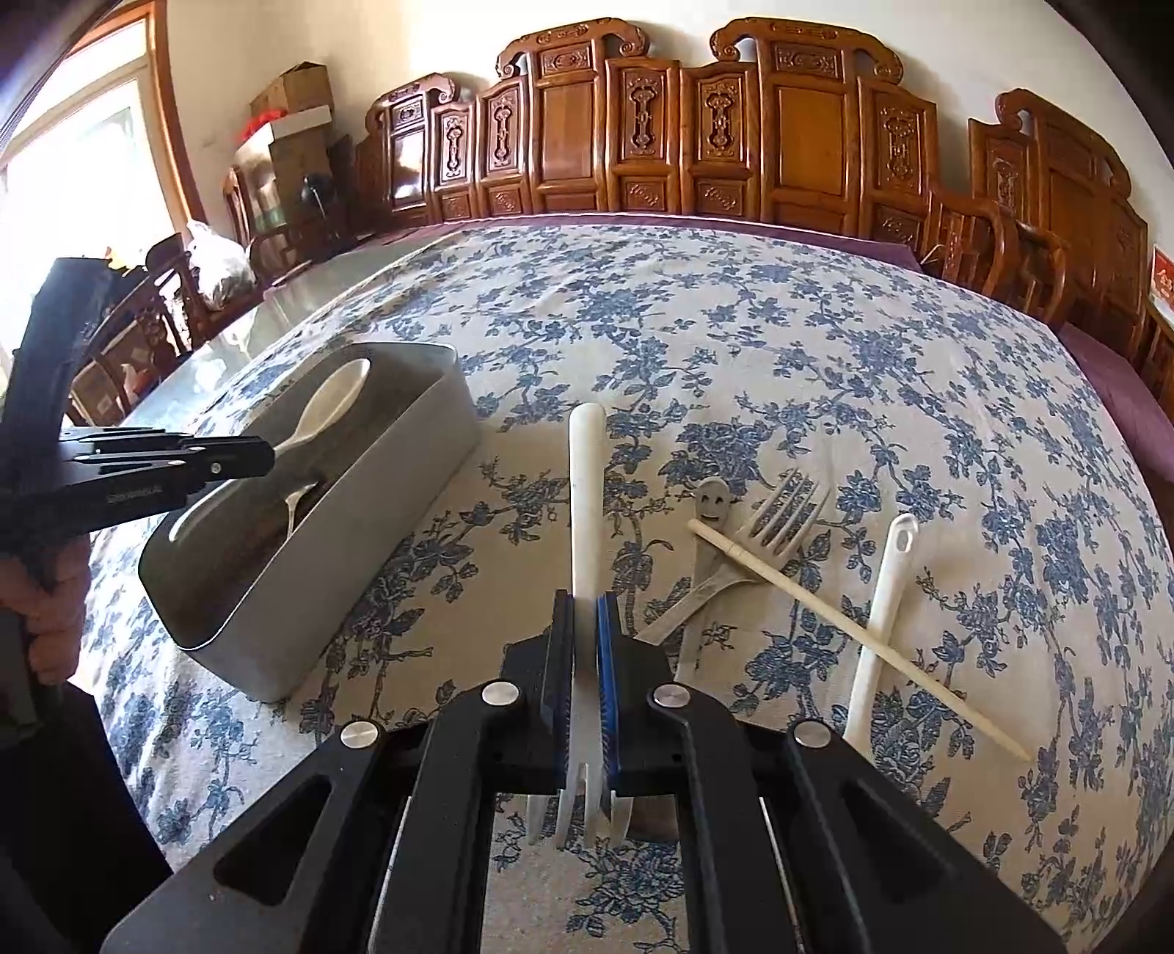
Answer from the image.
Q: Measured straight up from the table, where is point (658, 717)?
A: It's 7.8 centimeters up.
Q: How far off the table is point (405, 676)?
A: Its height is 0.0 centimeters.
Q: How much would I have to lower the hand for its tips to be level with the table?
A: The drop is 4.3 centimeters.
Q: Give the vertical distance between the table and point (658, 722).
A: It's 7.8 centimeters up.
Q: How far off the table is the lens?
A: It's 16.2 centimeters up.
